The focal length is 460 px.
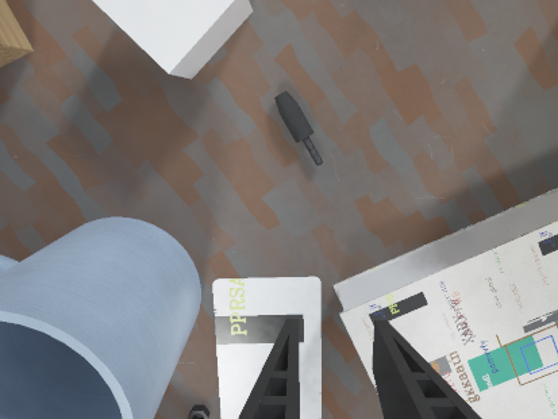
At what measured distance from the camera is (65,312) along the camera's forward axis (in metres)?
0.133

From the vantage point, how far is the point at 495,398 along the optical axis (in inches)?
8.04

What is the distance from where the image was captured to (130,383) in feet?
0.443

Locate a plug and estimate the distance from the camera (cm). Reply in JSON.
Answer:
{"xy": [296, 123], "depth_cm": 20.1}

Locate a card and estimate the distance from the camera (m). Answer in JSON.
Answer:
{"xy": [256, 331], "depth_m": 0.234}

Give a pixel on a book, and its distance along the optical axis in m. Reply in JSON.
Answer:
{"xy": [531, 319], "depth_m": 0.195}

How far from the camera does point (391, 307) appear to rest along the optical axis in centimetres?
19.5

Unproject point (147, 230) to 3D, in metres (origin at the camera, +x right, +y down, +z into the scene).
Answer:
(-0.060, 0.010, 0.214)

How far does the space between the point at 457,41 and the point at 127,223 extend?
0.559ft

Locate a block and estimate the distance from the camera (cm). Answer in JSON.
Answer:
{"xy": [170, 4], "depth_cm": 16.3}

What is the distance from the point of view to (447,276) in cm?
19.1

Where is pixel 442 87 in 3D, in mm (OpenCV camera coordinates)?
(74, -56, 205)

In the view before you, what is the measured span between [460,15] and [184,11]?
4.69 inches

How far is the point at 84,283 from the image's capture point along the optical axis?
0.151m

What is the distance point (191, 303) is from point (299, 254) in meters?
0.056

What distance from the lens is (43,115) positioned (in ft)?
0.697

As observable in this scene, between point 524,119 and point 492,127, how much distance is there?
0.050ft

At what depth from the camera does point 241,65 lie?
0.205 meters

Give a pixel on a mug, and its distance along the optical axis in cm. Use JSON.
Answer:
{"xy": [45, 385], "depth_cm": 20.1}
